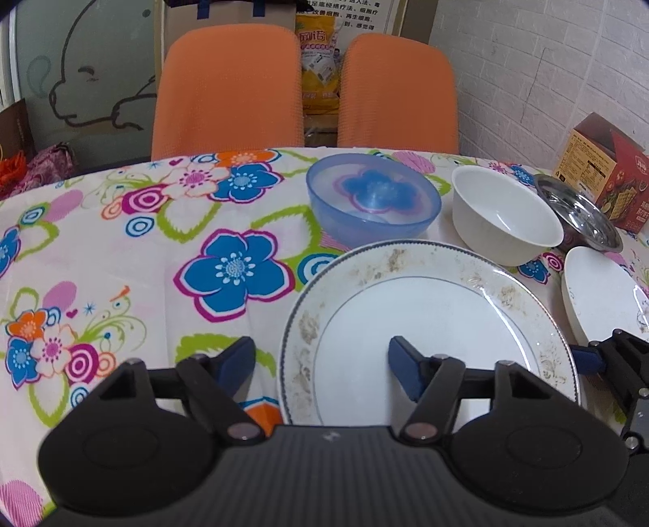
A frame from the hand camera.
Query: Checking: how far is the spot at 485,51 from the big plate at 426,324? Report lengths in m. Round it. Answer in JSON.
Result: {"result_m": 1.04}
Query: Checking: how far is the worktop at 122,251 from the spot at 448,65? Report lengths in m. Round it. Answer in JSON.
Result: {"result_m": 0.93}
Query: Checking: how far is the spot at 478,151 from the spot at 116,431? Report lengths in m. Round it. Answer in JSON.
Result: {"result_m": 1.08}
